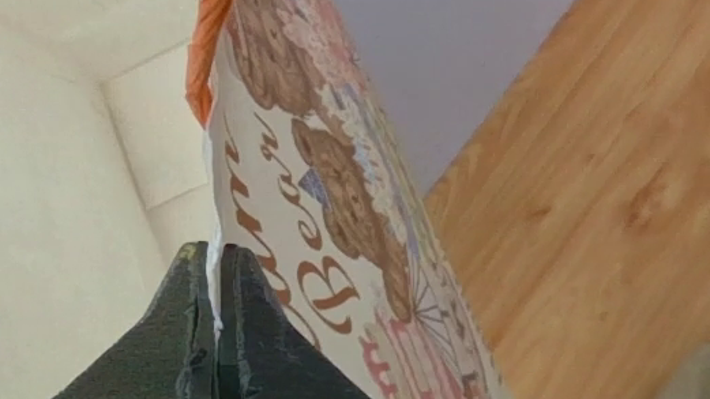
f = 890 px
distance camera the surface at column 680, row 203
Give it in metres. 0.648
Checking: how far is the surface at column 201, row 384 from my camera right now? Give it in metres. 0.090
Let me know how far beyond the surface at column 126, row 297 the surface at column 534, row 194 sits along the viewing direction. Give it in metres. 0.392
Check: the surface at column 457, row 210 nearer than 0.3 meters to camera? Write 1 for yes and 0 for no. 0
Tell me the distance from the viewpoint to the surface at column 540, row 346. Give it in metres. 0.631
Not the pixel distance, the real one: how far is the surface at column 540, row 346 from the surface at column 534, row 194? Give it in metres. 0.123
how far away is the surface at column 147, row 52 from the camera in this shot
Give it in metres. 0.343
